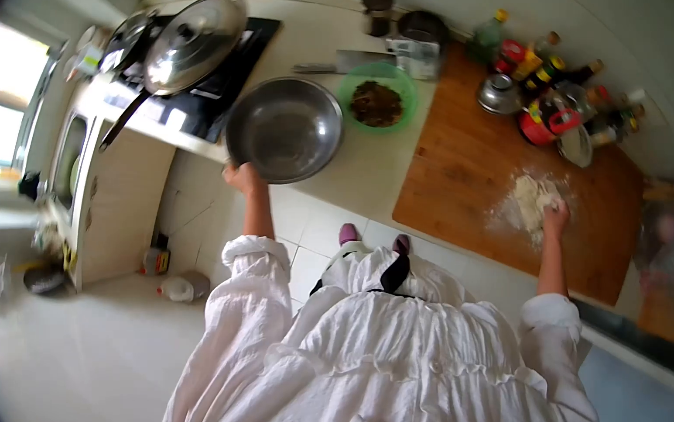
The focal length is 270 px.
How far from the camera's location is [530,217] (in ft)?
1.904

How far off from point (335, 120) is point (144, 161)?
842mm

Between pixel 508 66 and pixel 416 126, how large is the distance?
33.2 cm

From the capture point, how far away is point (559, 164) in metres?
0.586

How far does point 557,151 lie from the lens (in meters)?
0.586

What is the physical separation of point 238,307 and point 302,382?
0.564ft

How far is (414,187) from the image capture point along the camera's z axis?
63.3 centimetres

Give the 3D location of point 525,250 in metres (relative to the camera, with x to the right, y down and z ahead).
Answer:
(0.512, 0.107, 0.596)

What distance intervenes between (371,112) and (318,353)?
23.15 inches

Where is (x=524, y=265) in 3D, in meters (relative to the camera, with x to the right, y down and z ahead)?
(0.521, 0.153, 0.601)

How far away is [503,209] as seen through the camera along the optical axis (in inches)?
23.67

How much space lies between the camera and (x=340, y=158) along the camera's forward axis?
681mm

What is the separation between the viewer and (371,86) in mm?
639

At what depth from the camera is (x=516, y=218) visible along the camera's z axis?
59.8 centimetres

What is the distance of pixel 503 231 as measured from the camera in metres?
0.603

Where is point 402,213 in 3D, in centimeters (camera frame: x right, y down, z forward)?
(15.9, 0.5, 64.2)

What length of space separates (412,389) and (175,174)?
1.796 metres
